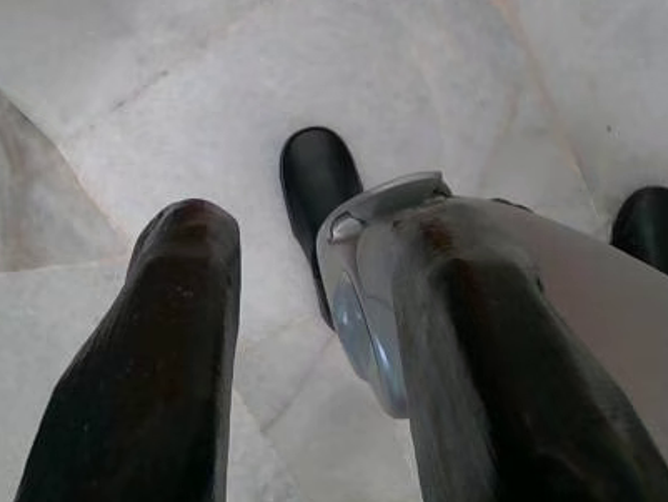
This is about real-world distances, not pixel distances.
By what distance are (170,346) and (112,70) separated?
600 millimetres

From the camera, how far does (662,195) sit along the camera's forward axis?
2.131ft

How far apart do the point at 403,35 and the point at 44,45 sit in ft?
1.10

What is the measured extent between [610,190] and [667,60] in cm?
13.0

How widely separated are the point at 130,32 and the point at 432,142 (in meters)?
0.30

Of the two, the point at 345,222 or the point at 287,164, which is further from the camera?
the point at 287,164

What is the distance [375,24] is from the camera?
61.3cm

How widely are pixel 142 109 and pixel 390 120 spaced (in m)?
0.23

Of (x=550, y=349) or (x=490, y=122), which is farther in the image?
(x=490, y=122)

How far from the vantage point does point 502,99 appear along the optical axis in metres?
0.64

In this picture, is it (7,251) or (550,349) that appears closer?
(550,349)

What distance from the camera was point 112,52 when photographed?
0.60m

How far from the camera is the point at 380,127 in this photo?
630mm

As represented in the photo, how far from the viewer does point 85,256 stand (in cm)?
63.4

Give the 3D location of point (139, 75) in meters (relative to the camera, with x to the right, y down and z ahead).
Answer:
(-0.182, -0.163, 0.605)

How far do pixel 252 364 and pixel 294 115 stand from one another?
0.789 ft

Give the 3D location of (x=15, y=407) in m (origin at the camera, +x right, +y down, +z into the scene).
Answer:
(-0.317, 0.156, 0.658)

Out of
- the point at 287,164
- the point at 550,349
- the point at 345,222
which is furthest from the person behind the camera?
the point at 287,164

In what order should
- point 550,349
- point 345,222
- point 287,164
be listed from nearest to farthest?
1. point 550,349
2. point 345,222
3. point 287,164

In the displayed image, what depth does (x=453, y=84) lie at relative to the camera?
62.9cm

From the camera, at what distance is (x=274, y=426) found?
66.9 centimetres

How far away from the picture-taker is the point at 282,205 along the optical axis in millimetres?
636

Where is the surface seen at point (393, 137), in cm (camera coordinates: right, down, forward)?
(5.5, -10.6, 63.3)
